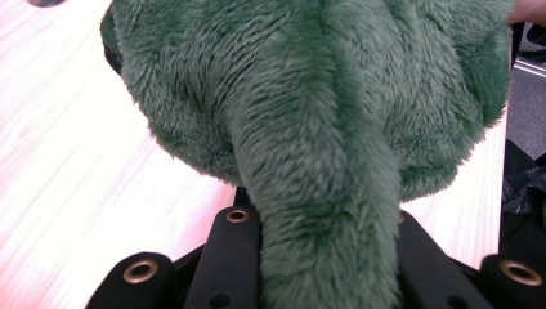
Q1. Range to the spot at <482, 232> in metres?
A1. 0.238

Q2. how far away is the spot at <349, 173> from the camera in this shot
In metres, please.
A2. 0.063

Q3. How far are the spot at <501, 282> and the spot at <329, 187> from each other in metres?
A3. 0.041

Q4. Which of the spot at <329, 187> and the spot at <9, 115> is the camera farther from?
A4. spot at <9, 115>

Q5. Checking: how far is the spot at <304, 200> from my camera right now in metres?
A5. 0.064

